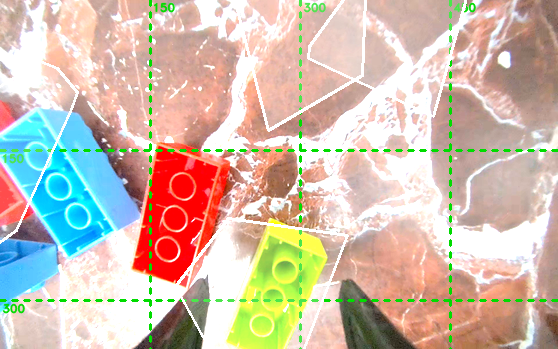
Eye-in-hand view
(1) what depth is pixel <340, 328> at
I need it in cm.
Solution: about 12.7 centimeters
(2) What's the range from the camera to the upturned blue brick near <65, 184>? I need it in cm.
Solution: about 10.1 centimeters
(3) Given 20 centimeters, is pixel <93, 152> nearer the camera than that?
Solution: yep
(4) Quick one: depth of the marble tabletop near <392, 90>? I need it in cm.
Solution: about 10.6 centimeters
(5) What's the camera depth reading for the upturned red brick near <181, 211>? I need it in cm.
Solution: about 10.3 centimeters
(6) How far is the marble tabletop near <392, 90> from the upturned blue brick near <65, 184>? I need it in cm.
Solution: about 17.8 centimeters
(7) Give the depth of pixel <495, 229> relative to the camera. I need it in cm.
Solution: about 11.5 centimeters
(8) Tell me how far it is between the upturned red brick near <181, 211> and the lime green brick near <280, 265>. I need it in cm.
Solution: about 5.9 centimeters
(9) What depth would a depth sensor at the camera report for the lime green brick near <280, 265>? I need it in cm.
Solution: about 10.5 centimeters
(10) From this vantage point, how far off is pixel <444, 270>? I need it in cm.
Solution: about 11.9 centimeters
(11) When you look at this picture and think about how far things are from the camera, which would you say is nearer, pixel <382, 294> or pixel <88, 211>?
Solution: pixel <88, 211>
